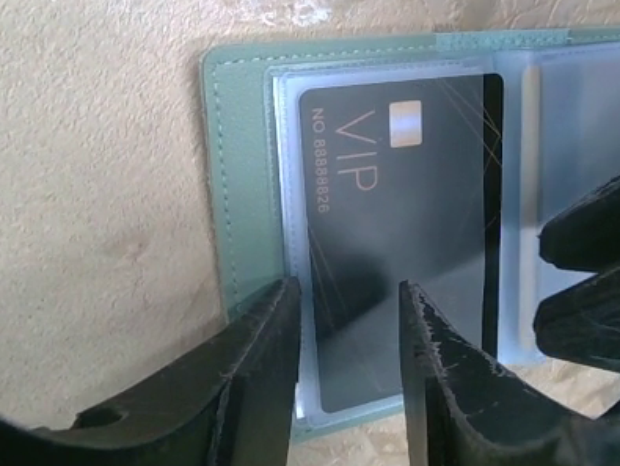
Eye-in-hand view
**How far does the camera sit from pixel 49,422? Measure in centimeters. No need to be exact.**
14 cm

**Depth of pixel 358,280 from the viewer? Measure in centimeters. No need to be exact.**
16 cm

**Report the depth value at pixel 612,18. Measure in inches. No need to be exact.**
7 in

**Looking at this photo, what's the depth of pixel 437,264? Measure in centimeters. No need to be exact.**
16 cm

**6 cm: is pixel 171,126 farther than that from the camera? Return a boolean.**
true

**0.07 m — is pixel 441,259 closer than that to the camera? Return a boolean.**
false

